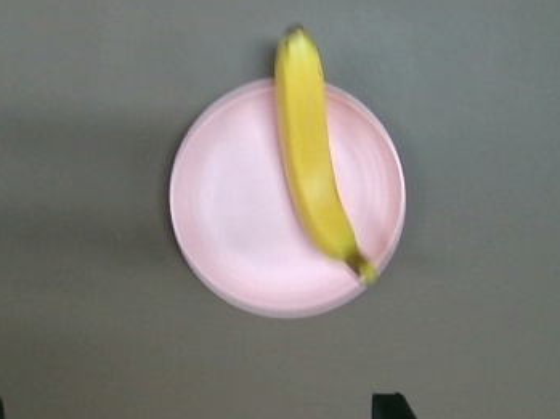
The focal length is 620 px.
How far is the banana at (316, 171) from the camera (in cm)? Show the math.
Real span ≈ 19.1 cm
Endpoints: (283, 38), (338, 261)
Span in pixels = √((338 - 283)² + (261 - 38)²) = 230 px
Distance from the camera = focal length · real span / span in pixels = 620 · 19.1 / 230 = 51.5 cm
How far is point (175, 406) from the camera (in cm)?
57.4
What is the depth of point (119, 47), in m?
0.53
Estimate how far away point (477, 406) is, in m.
0.57
